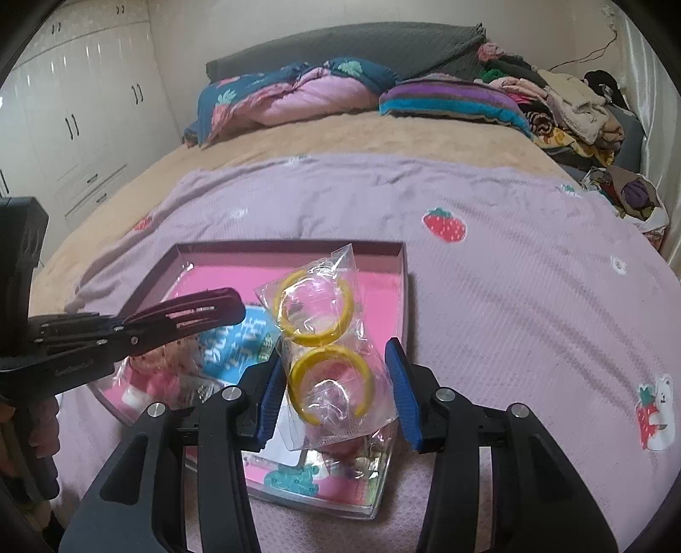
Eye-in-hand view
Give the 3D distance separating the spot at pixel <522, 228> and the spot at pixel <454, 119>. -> It comes to 77.9cm.
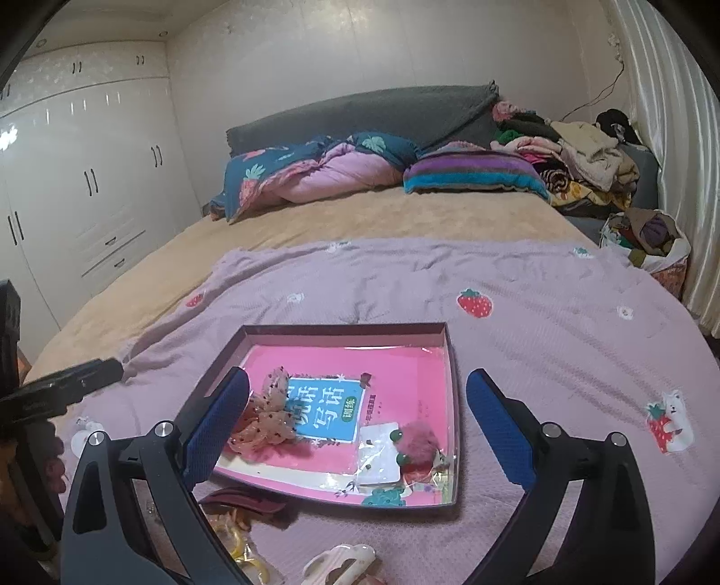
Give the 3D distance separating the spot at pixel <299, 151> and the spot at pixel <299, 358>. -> It comes to 117.6cm.
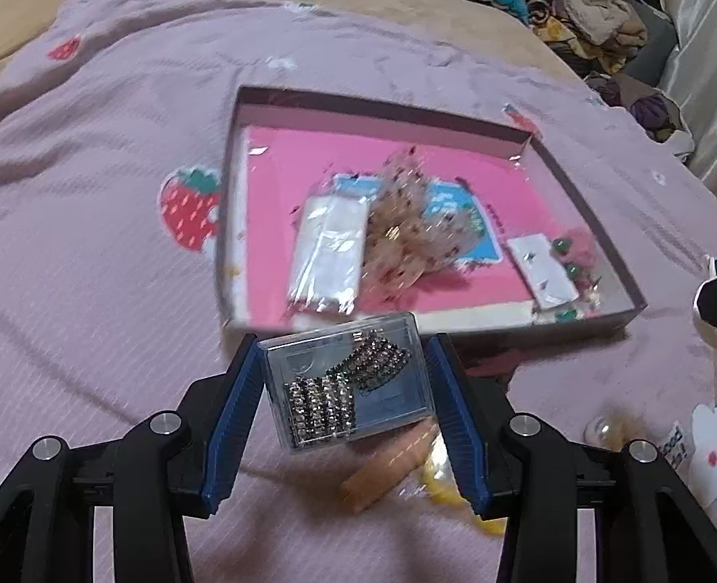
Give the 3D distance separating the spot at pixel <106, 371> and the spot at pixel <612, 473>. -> It comes to 21.1cm.
